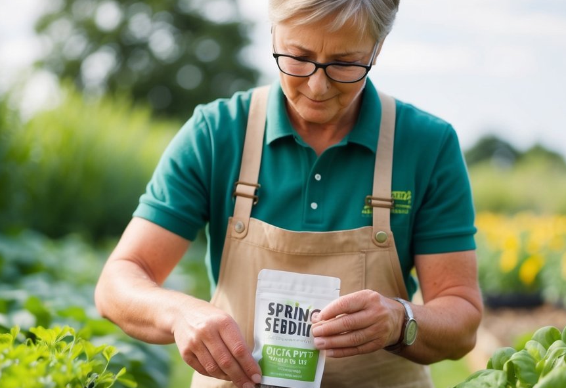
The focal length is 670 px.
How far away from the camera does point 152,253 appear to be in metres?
1.95

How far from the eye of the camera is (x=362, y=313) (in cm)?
152

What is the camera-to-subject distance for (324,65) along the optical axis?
1.79 m

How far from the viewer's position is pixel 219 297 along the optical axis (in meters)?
2.06

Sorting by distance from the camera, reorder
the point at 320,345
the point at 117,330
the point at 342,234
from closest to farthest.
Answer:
the point at 320,345
the point at 342,234
the point at 117,330

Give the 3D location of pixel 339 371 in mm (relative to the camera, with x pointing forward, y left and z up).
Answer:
(1979, -168, -532)

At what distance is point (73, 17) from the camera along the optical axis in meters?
36.5

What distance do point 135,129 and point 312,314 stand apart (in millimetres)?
7656

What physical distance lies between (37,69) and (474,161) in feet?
90.9

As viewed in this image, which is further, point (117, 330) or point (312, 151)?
point (117, 330)

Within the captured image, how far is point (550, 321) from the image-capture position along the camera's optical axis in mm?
5532

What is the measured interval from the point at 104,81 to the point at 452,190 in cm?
3501

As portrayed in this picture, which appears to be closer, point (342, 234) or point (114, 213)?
point (342, 234)

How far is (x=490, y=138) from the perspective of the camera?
33.0 m

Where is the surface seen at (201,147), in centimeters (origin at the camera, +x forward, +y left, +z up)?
(203, 25, 14)

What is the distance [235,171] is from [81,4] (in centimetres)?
3764

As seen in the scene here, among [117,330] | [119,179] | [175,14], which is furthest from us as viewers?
[175,14]

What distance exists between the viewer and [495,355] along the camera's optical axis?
4.79 feet

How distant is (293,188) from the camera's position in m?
2.01

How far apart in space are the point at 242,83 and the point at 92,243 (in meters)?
28.9

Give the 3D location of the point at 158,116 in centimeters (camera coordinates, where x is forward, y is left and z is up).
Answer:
(3339, 619, 384)

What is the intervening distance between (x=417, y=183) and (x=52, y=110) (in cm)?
584

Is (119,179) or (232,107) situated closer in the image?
(232,107)
